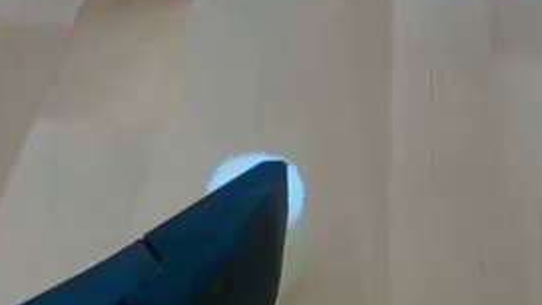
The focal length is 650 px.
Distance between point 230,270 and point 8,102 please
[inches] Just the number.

8.8

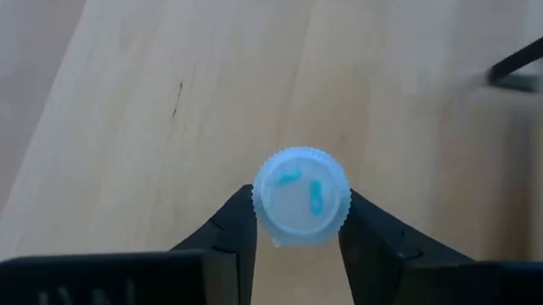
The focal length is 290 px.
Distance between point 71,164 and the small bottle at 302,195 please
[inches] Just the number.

5.7

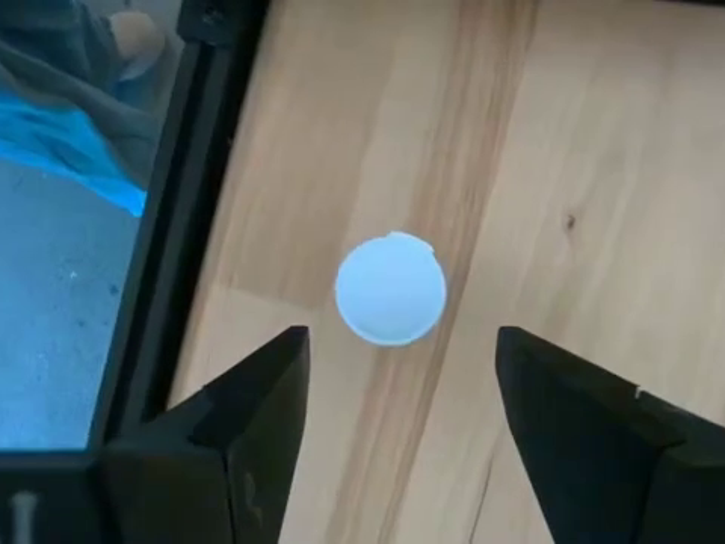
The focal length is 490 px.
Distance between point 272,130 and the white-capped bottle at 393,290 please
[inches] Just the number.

3.9

